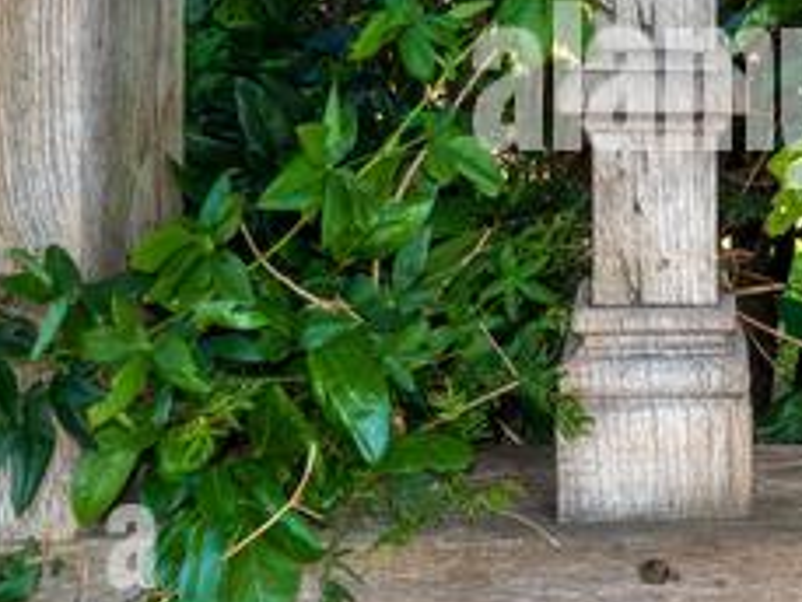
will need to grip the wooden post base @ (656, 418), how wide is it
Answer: 0.13 m
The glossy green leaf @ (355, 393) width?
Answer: 0.04 m
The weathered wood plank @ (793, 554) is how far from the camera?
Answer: 1.65 m
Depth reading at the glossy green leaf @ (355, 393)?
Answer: 1.59 m
